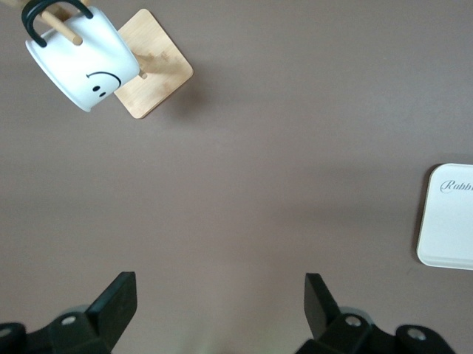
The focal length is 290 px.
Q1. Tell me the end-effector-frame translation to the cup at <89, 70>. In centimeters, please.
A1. The fingertips will meet the cup at <89, 70> after a gripper-frame move of 15.2 cm to the left, 16.8 cm up and 15.9 cm forward.

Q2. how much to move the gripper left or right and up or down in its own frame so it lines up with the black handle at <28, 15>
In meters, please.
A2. It's 0.195 m to the left and 0.212 m up.

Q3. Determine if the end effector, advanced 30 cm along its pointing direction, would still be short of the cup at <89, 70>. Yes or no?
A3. No

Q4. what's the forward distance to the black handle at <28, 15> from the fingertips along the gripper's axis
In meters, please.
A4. About 0.132 m, forward only.

